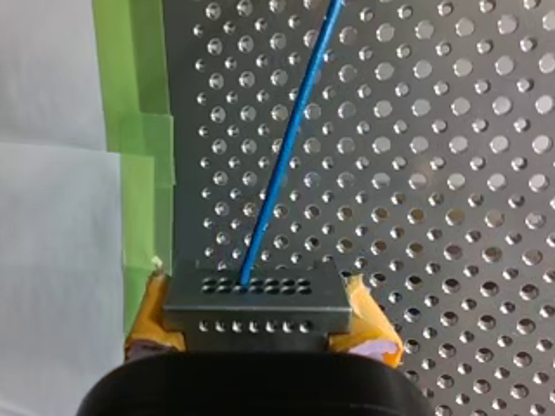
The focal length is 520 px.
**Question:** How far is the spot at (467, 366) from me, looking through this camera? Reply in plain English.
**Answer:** 316 millimetres.

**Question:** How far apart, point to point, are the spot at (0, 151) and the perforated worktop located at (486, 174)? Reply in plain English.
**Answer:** They're about 336 millimetres apart.

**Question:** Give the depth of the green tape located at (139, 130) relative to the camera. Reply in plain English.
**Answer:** That's 345 millimetres.

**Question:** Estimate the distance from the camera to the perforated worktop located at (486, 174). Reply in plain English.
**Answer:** Approximately 289 millimetres.

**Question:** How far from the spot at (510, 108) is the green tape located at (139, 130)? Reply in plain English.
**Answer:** My estimate is 222 millimetres.

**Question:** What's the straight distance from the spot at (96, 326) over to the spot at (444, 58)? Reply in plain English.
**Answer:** Roughly 304 millimetres in a straight line.

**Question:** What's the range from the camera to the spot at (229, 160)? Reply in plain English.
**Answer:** It's roughly 330 millimetres from the lens.

